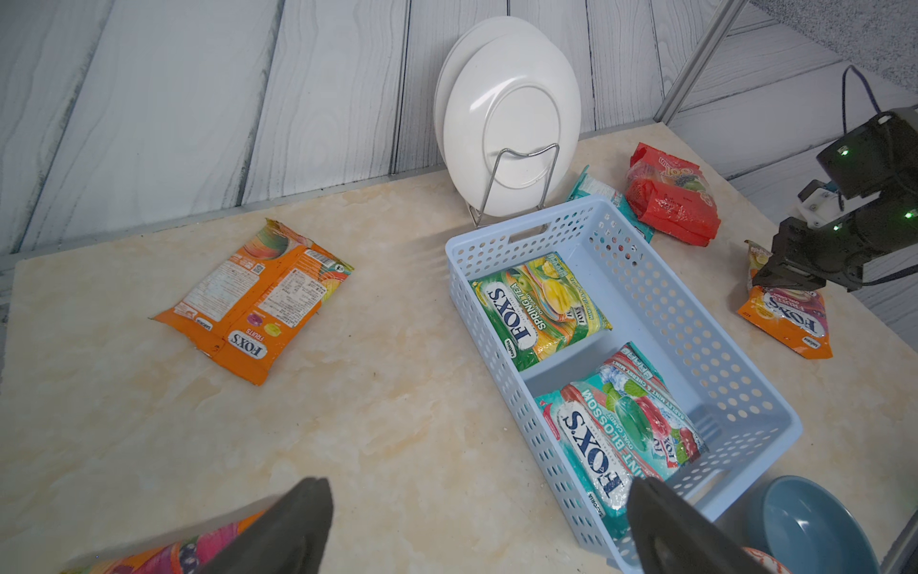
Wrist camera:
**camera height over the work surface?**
The camera is at 357 mm.

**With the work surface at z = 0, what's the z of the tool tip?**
The drop is 251 mm.

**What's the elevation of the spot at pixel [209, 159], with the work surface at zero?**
Its height is 58 mm.

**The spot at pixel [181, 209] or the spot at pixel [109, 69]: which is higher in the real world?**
The spot at pixel [109, 69] is higher.

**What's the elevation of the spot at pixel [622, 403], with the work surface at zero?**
It's 44 mm up.

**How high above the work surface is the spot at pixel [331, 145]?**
Its height is 50 mm.

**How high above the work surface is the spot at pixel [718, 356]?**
Its height is 60 mm.

